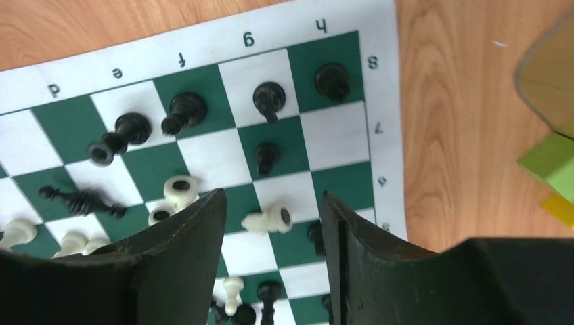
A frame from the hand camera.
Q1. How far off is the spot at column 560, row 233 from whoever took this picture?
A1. I'd say 8.1 inches.

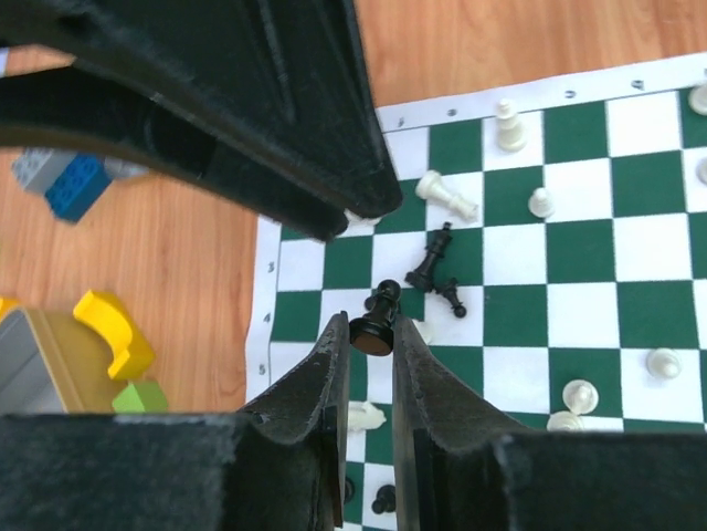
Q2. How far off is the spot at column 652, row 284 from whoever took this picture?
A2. I'd say 9.8 inches.

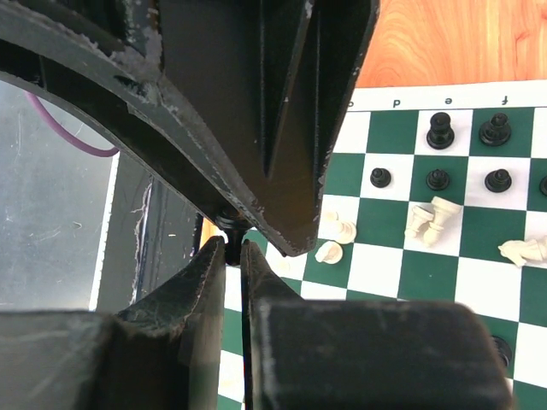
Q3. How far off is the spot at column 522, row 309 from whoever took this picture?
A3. I'd say 9.8 inches.

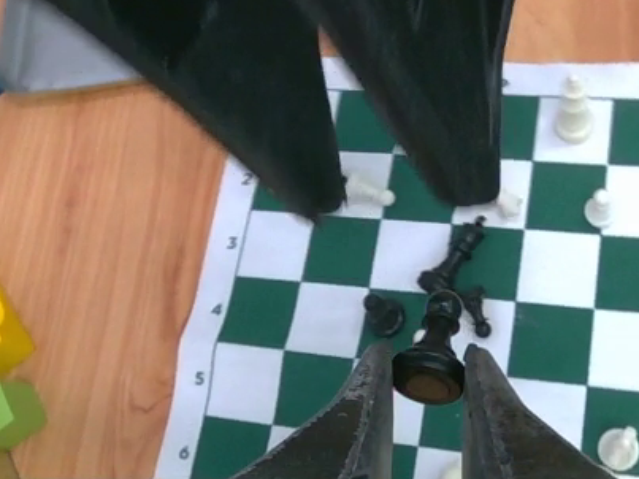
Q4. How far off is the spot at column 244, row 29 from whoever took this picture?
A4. I'd say 5.9 inches.

